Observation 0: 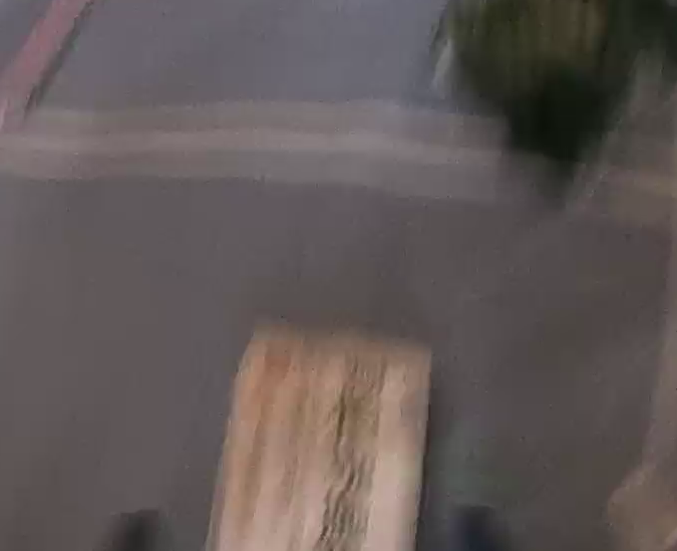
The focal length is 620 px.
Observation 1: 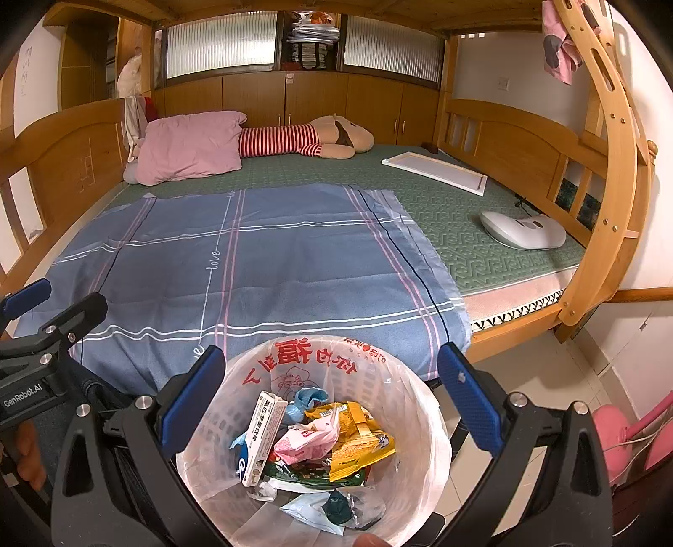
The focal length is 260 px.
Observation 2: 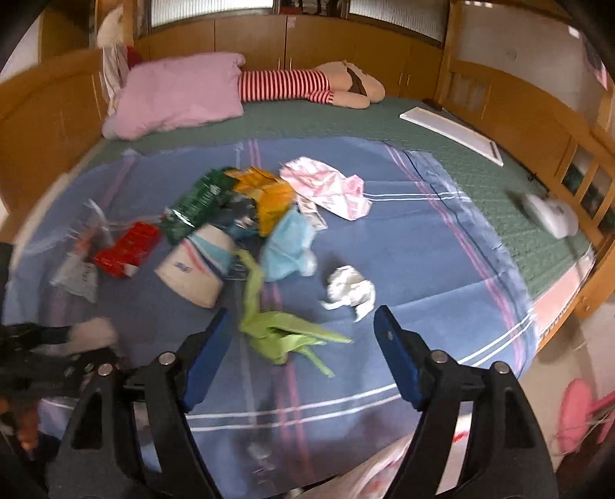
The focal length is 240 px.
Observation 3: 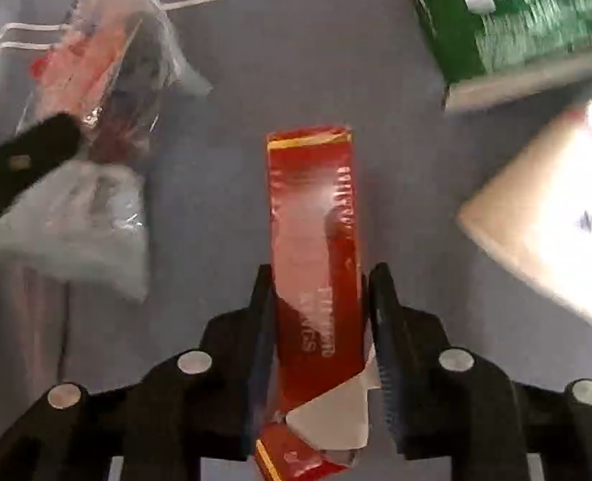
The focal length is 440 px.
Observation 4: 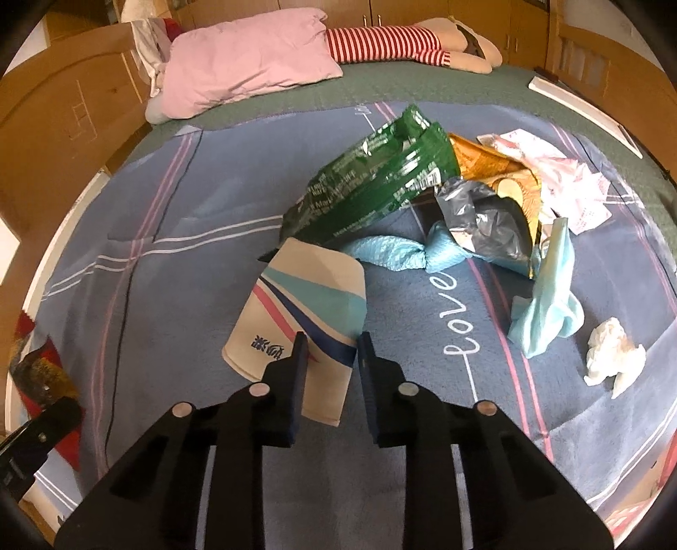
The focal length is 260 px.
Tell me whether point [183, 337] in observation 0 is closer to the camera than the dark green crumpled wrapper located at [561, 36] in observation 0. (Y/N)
N.
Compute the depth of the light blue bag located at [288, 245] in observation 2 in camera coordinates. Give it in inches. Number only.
10.4
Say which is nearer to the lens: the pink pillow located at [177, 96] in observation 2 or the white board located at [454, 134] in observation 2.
pink pillow
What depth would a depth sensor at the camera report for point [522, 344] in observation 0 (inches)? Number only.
6.0
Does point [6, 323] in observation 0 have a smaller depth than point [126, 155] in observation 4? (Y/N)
Y.
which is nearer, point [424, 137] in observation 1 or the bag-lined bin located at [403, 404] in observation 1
bag-lined bin located at [403, 404] in observation 1
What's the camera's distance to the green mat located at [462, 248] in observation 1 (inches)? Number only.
23.5
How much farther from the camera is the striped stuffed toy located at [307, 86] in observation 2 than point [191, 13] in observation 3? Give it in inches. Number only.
25.1
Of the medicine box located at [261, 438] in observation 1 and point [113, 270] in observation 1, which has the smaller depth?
medicine box located at [261, 438] in observation 1
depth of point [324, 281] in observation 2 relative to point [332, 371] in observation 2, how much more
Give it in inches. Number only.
2.9
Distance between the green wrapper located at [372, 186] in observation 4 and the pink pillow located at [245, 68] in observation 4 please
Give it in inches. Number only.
24.7
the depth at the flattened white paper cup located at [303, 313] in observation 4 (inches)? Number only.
5.4
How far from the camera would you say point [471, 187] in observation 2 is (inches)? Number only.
19.5
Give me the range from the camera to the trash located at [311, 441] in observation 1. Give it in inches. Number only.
9.5
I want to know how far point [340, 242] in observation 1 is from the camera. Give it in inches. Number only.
22.6
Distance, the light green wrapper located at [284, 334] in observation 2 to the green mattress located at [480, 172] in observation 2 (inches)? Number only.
30.0
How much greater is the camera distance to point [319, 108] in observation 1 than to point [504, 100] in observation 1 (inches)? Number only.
15.8
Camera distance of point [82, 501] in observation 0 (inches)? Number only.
6.7
